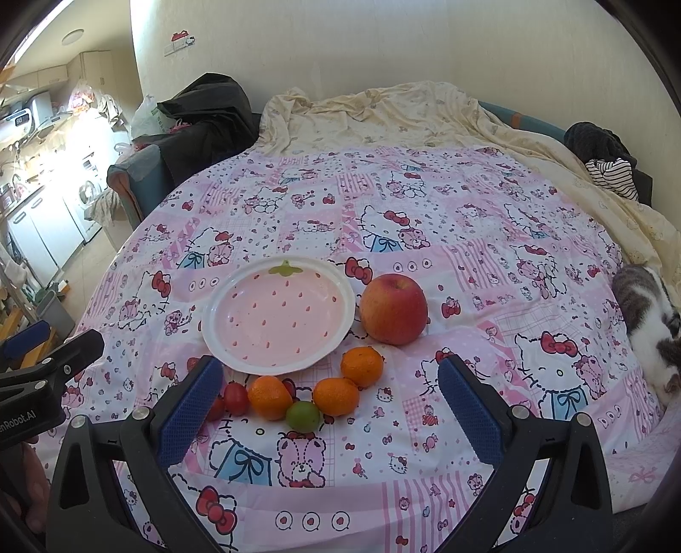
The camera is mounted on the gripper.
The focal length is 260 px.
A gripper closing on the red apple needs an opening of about 3.1 inches.
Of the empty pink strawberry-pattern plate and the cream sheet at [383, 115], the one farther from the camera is the cream sheet.
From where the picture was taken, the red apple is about 10.6 inches away.
